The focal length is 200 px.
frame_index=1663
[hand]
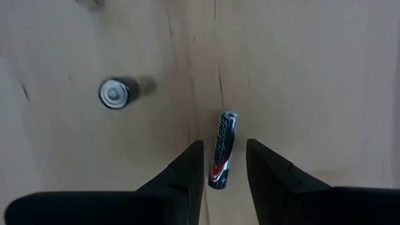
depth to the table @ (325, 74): 4.2 in
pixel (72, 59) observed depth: 3.9 in
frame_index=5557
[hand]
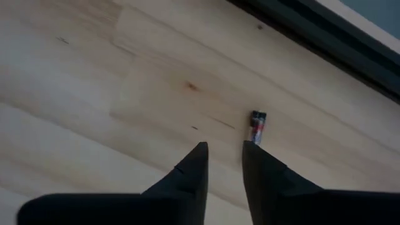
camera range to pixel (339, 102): 6.2 in
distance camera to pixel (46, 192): 5.8 in
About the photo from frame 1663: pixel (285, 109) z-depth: 4.3 in
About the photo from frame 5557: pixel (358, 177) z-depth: 6.5 in
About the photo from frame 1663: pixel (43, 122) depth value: 4.1 in
